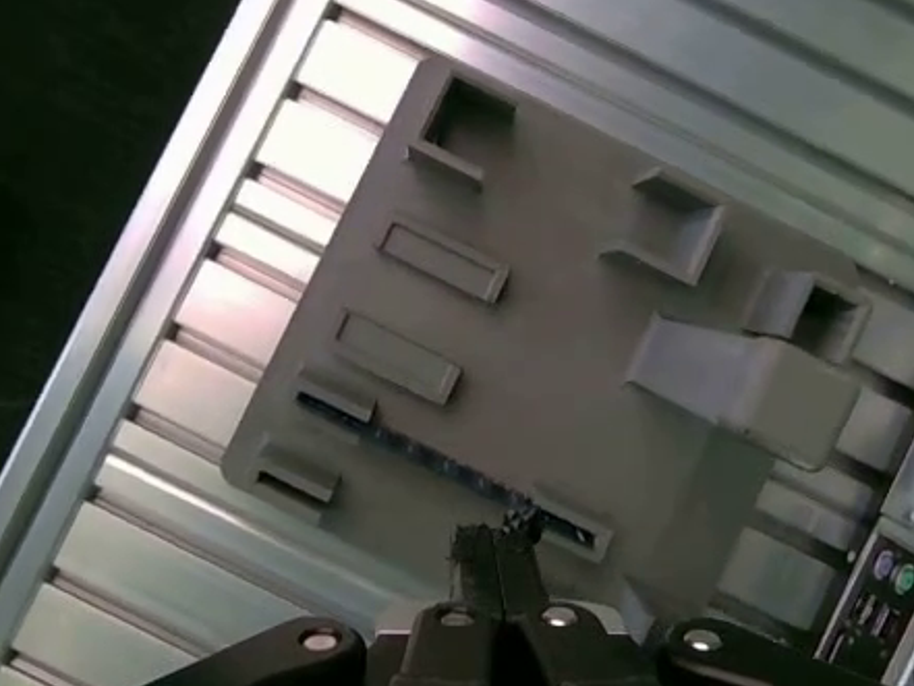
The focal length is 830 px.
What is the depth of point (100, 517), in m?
0.36
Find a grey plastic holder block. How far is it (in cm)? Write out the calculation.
Pixel: (761, 388)
Edge pixels: (722, 426), (764, 338)
Apparent size = √((764 − 722)² + (426 − 338)²) = 98 px
Physical size ≈ 2.7 cm
Depth = focal length × physical size ÷ apparent size = 830 × 2.7 ÷ 98 = 22.9 cm
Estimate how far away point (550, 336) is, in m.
0.36
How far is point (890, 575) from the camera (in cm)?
33.4
